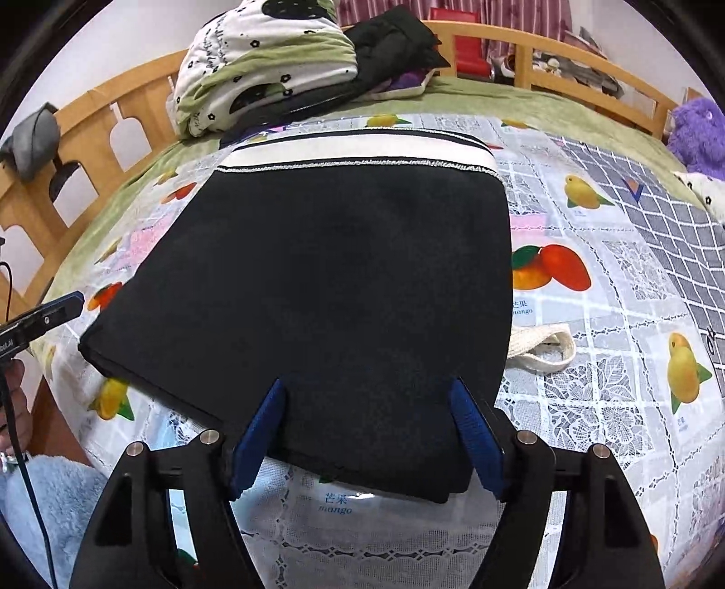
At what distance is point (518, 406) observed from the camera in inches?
5.24

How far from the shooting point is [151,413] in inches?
5.96

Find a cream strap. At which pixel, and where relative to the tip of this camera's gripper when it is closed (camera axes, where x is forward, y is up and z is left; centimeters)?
(543,349), offset (2.1, 1.1, -10.9)

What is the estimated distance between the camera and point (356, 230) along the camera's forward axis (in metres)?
0.168

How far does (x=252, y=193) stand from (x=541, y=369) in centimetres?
26.7

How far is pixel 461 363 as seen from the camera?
0.121m

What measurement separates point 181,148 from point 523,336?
40.60 inches

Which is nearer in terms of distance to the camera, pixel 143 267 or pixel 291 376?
pixel 291 376

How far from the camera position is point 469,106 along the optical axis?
494mm

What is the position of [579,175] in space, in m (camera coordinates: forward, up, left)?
(0.273, 0.186, -0.296)

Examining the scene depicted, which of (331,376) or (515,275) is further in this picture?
(515,275)

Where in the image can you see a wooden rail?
[566,59]

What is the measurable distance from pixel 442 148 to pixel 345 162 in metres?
0.081

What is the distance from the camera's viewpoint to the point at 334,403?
0.380 ft

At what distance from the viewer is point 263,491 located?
121mm

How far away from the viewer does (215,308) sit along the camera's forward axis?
15.7cm

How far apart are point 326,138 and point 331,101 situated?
1.440 ft

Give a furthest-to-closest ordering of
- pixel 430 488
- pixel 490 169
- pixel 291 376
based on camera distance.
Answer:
pixel 490 169 → pixel 291 376 → pixel 430 488

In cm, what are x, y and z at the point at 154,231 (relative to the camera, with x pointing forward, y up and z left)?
(31.9, 11.6, 32.2)
